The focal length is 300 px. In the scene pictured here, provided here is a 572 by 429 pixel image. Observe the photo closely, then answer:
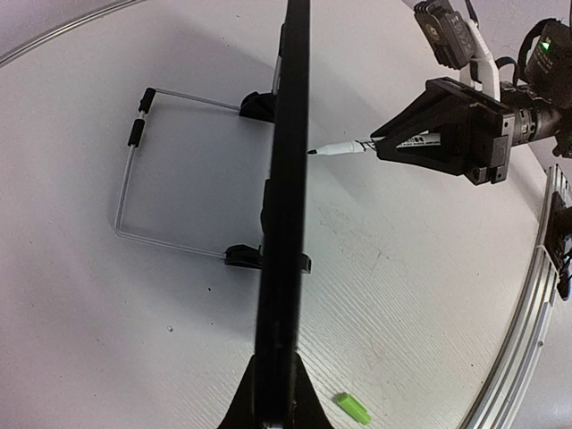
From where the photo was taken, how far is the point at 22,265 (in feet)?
0.638

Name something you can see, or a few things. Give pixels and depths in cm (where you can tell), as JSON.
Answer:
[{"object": "table", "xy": [429, 295], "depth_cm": 30.9}, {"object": "wire stand", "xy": [135, 134]}, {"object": "green cap", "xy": [352, 408], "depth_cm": 23.4}]

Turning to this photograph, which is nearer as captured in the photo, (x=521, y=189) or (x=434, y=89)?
(x=434, y=89)

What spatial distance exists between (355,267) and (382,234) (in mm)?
53

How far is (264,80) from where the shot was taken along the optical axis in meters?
0.339

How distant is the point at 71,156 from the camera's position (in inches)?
9.44

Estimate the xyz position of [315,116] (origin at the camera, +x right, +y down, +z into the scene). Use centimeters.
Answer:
(4.3, -10.7, 34.2)

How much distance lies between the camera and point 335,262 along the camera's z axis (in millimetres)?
287

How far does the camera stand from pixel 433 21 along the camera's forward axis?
16.8 cm

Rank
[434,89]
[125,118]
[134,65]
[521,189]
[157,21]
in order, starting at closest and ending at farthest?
[434,89], [125,118], [134,65], [157,21], [521,189]

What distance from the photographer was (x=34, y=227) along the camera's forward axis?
8.21 inches

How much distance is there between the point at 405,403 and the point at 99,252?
1.084 feet

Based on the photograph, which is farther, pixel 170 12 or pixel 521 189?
pixel 521 189

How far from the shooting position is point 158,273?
23.4 centimetres

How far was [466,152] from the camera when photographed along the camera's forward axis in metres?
0.213

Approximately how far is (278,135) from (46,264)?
24.7cm

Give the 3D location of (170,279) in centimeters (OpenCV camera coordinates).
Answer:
(-8.9, 5.8, 23.6)

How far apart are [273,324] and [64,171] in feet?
0.882
